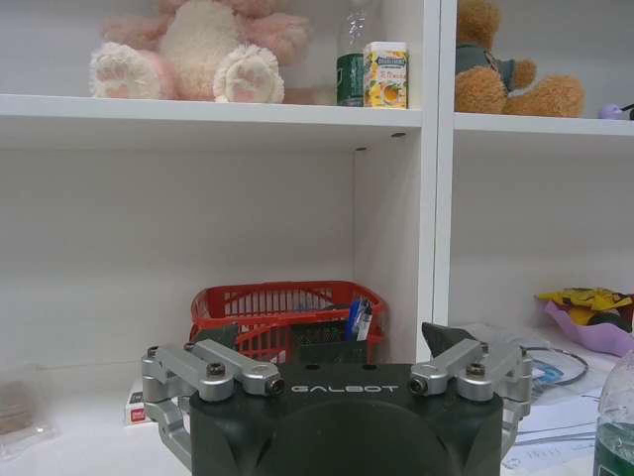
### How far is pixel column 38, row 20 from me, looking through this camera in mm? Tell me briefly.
I'd say 524 mm.

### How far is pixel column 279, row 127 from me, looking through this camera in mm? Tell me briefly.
I'd say 402 mm.

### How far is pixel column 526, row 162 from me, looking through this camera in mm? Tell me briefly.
I'd say 710 mm.

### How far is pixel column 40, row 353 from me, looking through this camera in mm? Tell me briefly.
I'd say 574 mm.

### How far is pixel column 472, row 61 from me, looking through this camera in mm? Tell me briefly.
I'd say 535 mm.

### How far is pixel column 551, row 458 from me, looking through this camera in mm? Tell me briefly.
I'd say 374 mm.

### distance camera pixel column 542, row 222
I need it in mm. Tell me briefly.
730 mm.

